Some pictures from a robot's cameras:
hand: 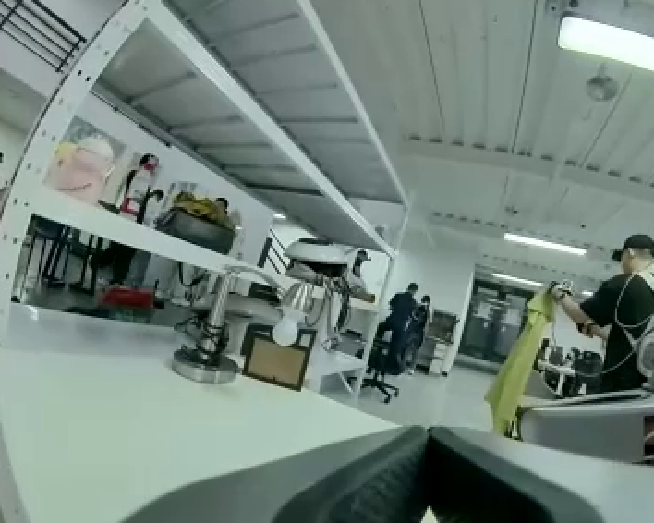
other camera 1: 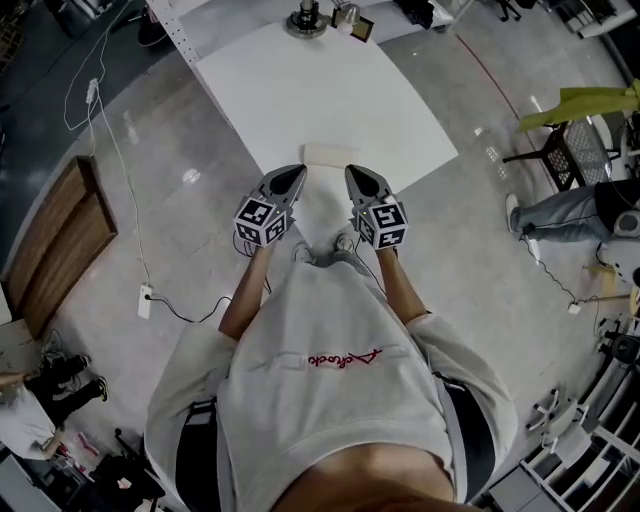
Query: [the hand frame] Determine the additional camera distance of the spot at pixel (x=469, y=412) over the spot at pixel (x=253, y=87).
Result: 1.29 m.
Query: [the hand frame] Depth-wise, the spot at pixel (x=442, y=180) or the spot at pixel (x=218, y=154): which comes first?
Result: The spot at pixel (x=218, y=154).
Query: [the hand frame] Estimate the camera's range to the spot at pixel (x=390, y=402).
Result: 2.73 m.
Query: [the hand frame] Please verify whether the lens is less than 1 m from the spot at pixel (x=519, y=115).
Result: Nope.
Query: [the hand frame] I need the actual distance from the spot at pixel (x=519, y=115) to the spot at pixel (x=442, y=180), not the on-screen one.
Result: 1.56 m.
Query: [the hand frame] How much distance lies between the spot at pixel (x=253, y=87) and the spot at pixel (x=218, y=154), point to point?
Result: 0.42 m.
